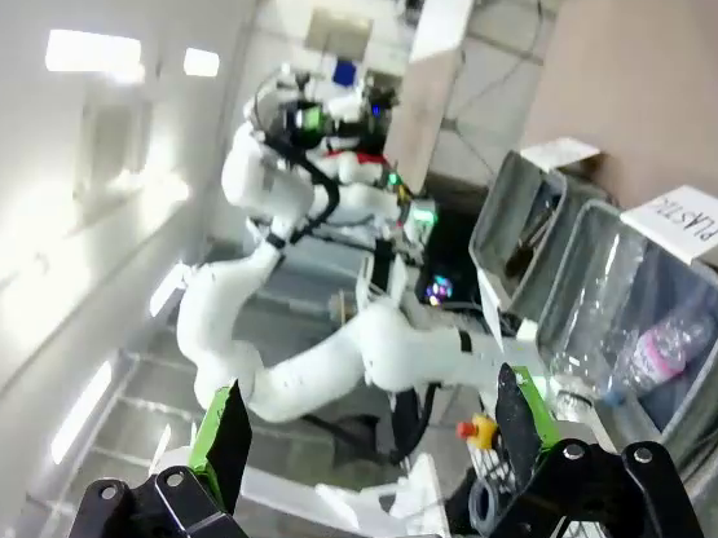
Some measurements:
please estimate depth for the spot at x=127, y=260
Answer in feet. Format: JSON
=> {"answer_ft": 11.0}
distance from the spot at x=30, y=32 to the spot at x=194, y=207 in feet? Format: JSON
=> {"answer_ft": 11.6}
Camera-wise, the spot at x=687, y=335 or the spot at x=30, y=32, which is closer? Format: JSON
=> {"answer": "spot at x=687, y=335"}
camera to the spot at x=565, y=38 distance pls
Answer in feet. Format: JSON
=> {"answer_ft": 2.6}
